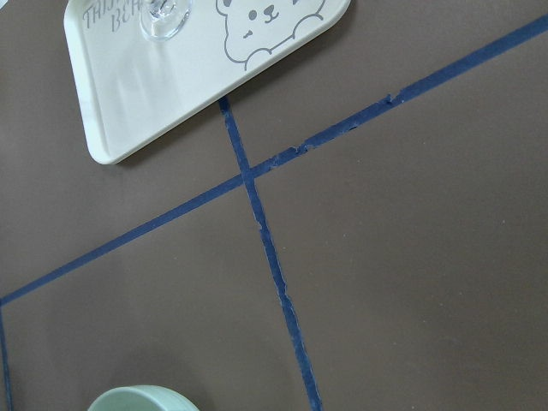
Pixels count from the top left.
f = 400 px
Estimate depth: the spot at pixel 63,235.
45.5 cm
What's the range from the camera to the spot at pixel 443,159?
26.8 cm
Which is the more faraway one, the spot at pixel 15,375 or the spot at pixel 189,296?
The spot at pixel 15,375
